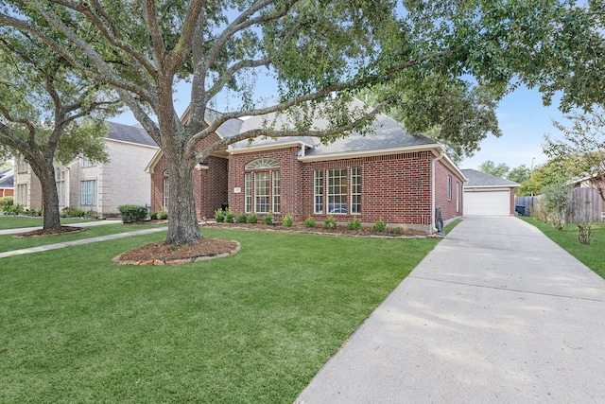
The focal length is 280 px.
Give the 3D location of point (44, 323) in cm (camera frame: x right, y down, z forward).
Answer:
(-301, 141, 331)

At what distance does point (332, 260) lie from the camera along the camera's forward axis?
6219 mm

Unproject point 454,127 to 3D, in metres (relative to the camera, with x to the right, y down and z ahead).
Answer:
(5.15, -2.54, 9.62)

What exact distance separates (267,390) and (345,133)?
20.9ft

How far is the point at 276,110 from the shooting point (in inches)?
267

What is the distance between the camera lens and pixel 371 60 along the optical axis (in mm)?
5949

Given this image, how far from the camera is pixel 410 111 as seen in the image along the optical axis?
8719mm

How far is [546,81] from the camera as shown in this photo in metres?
6.07

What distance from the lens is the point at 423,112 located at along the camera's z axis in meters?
9.08

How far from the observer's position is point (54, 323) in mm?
3307

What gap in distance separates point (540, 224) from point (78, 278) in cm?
1880

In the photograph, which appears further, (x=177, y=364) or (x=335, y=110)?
(x=335, y=110)

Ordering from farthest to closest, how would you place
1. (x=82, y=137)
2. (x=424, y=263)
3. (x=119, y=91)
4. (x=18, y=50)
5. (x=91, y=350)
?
1. (x=82, y=137)
2. (x=18, y=50)
3. (x=119, y=91)
4. (x=424, y=263)
5. (x=91, y=350)

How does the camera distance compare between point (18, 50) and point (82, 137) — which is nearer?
point (18, 50)

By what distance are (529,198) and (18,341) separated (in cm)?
3067

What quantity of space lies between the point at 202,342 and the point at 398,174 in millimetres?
9331

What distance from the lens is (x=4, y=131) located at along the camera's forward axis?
9.85 m

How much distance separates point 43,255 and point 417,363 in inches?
349

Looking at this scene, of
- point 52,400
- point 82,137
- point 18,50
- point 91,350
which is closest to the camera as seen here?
point 52,400

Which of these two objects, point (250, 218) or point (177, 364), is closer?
point (177, 364)

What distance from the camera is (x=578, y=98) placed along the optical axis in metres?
5.49

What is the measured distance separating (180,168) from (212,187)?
835 cm

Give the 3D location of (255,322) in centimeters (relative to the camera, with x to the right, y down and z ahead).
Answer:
(-54, 138, 324)
